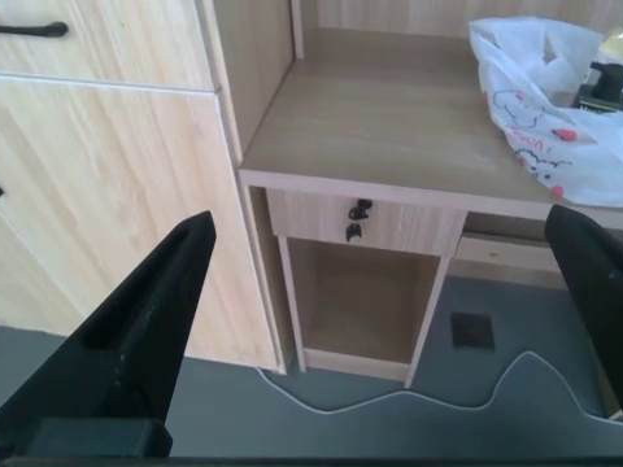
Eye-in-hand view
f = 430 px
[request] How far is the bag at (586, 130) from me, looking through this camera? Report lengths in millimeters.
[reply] 500 millimeters
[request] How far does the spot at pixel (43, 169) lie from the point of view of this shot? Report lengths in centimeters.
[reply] 64.0 centimeters
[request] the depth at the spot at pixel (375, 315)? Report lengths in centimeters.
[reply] 102.4 centimeters
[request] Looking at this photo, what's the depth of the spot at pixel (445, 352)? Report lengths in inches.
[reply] 41.9 inches
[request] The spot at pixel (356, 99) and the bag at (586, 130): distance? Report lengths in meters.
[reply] 0.332 meters
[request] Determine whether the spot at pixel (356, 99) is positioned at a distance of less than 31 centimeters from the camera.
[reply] Nope
